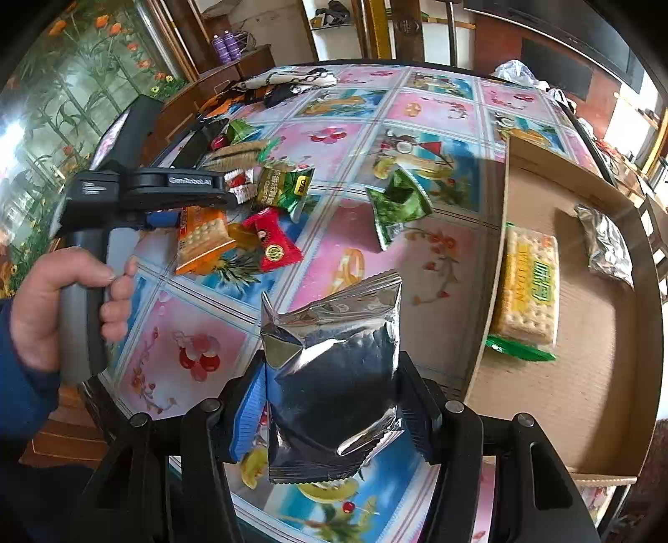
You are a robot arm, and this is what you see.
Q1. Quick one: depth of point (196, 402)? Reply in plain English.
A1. In this image, the depth of point (196, 402) is roughly 0.175 m.

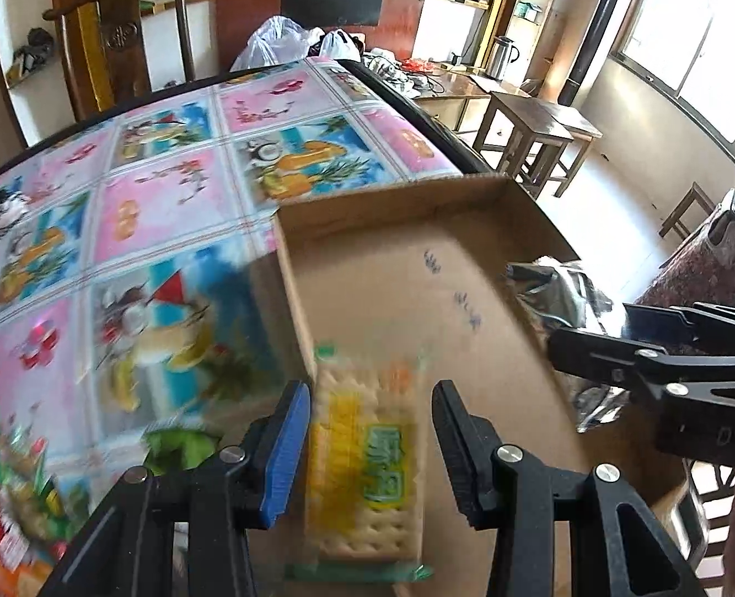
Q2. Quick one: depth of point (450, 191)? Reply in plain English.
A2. In this image, the depth of point (450, 191) is roughly 0.261 m.

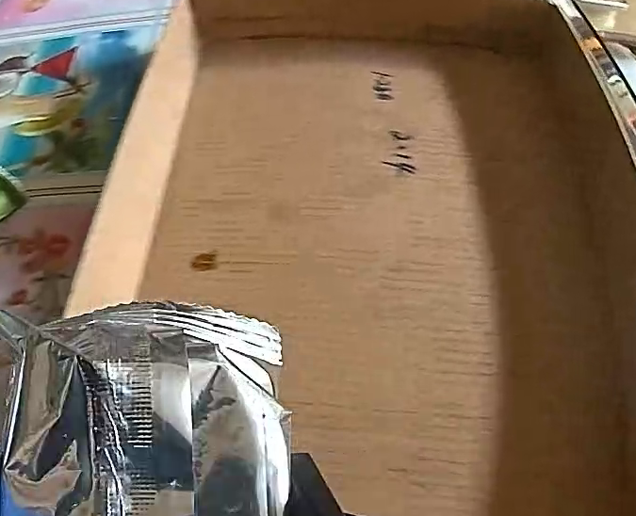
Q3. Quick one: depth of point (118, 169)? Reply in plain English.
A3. In this image, the depth of point (118, 169) is roughly 0.212 m.

